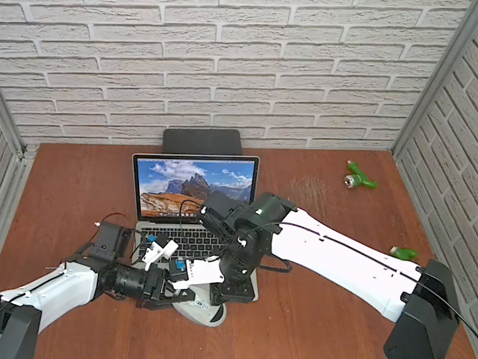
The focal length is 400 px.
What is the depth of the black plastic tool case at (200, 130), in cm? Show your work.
Real size ≈ 23.1 cm
Endpoints: (162, 131), (238, 129)
Size in the image = √((238 - 162)² + (131 - 129)²) = 76 px
Depth = focal length × real size / size in the image = 400 × 23.1 / 76 = 121.6 cm
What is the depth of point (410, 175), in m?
1.210
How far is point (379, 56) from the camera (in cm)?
102.6
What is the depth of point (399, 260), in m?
0.498
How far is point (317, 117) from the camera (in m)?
1.184
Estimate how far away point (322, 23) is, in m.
0.956
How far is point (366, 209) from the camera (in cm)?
110.1
